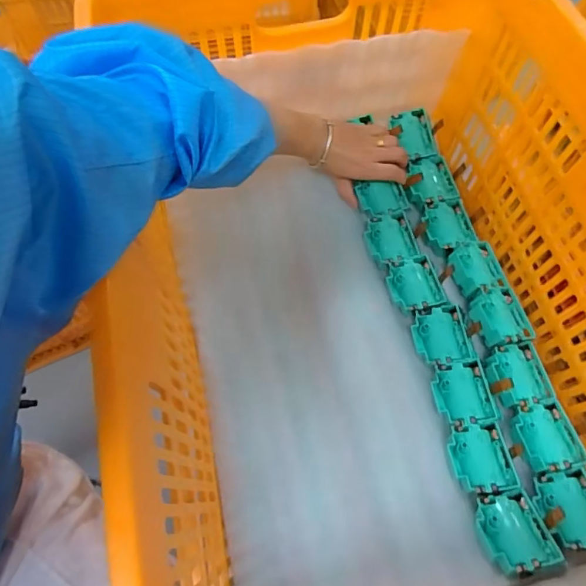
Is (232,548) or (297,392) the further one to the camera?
(297,392)

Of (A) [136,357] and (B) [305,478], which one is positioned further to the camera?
(B) [305,478]

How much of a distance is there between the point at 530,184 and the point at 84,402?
1028 mm

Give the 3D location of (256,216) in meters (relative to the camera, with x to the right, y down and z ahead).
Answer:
(-0.049, -0.101, 0.609)

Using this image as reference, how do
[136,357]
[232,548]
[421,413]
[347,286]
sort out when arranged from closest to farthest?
1. [136,357]
2. [232,548]
3. [421,413]
4. [347,286]

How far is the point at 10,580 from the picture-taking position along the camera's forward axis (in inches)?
18.90

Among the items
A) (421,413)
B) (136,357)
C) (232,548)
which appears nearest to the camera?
(136,357)

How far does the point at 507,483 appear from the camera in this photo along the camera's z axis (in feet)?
1.65

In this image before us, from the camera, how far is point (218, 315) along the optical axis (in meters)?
0.59

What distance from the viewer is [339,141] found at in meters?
0.62

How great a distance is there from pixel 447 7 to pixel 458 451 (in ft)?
1.70

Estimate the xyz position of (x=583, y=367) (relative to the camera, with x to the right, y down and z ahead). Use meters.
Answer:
(0.324, 0.084, 0.514)

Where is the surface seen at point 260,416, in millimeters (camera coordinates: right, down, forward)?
(-40, 152, 567)

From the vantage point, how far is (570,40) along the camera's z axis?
1.422ft

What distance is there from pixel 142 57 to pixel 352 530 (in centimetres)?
50.0

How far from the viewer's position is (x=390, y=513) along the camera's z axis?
1.668 feet

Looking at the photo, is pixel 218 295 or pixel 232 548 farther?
pixel 218 295

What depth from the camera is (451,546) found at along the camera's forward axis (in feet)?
1.57

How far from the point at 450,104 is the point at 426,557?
583 millimetres

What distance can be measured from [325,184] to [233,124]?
0.26m

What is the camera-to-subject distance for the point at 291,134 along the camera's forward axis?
1.795 ft

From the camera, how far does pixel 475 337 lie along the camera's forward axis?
23.86 inches

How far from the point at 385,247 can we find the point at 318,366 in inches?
7.60
